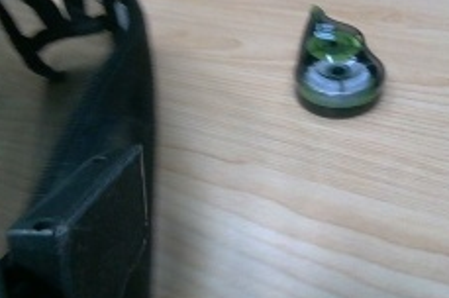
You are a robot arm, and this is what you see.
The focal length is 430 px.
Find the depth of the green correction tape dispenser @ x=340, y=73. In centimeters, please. 22.7 centimeters
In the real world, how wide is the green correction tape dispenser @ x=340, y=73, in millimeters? 47 millimeters
